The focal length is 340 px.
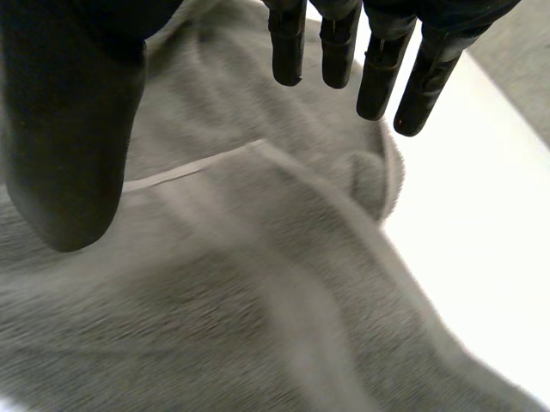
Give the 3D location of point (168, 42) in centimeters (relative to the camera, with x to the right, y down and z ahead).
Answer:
(-10.3, -15.9, 33.3)

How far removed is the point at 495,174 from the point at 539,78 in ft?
1.009

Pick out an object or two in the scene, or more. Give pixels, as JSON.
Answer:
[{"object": "towel", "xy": [258, 284]}]

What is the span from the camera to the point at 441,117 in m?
0.485

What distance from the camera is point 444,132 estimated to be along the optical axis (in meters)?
0.465

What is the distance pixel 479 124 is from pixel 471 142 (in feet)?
0.222

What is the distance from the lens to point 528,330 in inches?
13.47

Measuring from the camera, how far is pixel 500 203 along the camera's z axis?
1.393 feet

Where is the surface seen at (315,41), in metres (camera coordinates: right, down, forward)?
(0.056, -0.206, 0.429)

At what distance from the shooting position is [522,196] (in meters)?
0.453

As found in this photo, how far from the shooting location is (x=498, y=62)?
2.217ft

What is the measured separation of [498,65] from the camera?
0.676m

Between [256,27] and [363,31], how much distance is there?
223 millimetres

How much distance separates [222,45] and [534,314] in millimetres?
439

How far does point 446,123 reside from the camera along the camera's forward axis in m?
0.482
